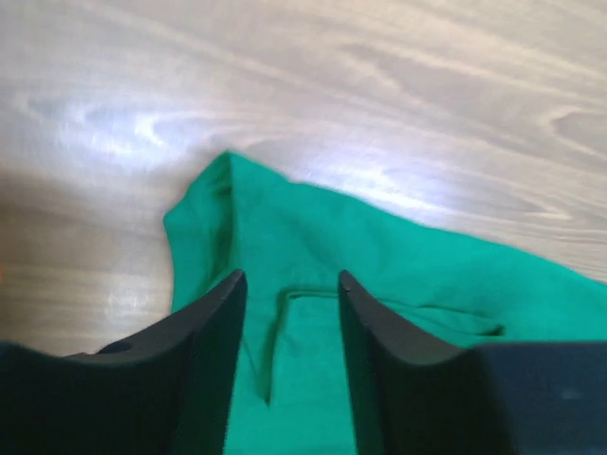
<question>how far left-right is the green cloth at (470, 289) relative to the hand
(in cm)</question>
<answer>It comes to 13 centimetres to the right.</answer>
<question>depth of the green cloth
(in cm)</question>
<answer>Approximately 29 centimetres.</answer>
